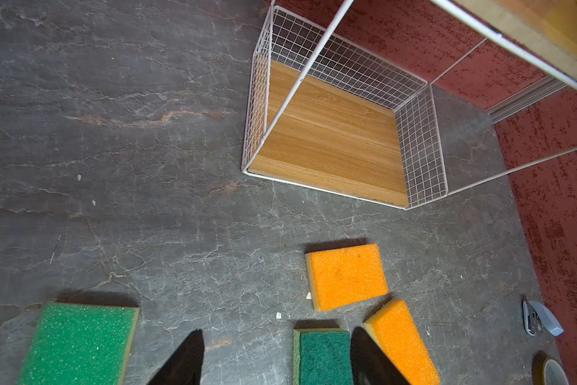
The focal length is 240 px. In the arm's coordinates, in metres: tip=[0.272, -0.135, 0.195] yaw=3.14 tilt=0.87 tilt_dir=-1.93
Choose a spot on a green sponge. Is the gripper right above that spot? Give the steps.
Green sponge: pixel (69, 382)
Going straight down, the gripper lands at: (208, 313)
Offset right in the picture ≈ -0.107 m
Offset up in the picture ≈ -0.043 m
Picture right, in the arm's axes = (cos(yaw), sin(yaw)) = (cos(3.14), sin(3.14)) = (-1.000, 0.002)
Picture up, in the arm's axes = (-sin(yaw), cos(yaw)) = (-0.002, -1.000)
Move = offset right × picture right + offset up × picture up = -0.107 × (-1.000, 0.002) + (-0.043) × (-0.002, -1.000) = (0.107, 0.043) m
New position = tip + move = (0.272, -0.135) + (0.107, 0.043) = (0.379, -0.092) m
Distance to move = √(0.107² + 0.043²) = 0.115 m
Lined up (within 0.02 m)? 0.115 ≥ 0.02, so no
